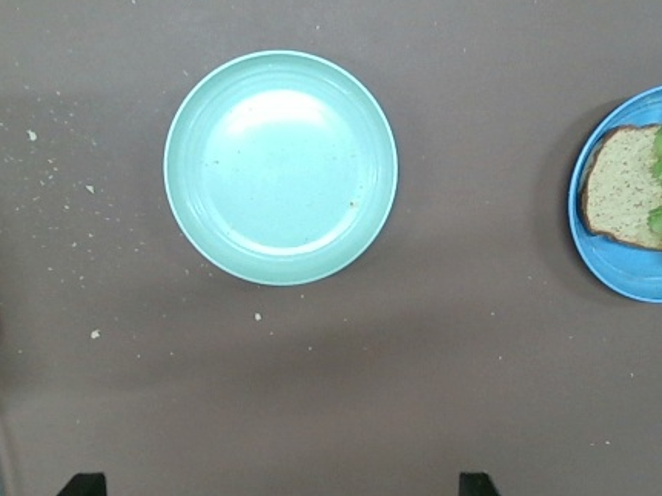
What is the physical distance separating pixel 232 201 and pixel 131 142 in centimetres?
10.1

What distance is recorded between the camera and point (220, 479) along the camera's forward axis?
1.898ft

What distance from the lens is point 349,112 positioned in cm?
51.4

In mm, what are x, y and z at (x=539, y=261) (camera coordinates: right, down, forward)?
(197, 13, 563)

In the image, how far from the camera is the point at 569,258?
56.5 cm

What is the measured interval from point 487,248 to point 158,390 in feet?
1.105

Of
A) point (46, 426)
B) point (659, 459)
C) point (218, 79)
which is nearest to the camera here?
point (218, 79)

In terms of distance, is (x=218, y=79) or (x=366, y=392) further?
(x=366, y=392)

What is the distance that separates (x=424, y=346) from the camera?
56.9cm

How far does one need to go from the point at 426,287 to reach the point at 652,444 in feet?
0.964

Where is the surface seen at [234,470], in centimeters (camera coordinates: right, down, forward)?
(-9.5, 21.9, 57.8)

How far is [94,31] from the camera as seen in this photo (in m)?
0.498

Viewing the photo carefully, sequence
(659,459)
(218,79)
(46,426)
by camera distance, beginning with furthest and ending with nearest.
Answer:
(659,459)
(46,426)
(218,79)

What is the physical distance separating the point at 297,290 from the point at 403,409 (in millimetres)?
158

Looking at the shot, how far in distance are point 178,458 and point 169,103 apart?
0.334 m

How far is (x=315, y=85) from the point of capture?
507 millimetres

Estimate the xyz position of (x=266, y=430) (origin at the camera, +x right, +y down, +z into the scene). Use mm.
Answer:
(-63, 177, 572)

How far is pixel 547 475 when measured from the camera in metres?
0.603

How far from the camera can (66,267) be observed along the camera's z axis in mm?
531

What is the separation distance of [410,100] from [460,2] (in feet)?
0.302

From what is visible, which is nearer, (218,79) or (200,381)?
(218,79)

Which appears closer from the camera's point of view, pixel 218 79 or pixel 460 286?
pixel 218 79

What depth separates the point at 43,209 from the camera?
1.706 ft
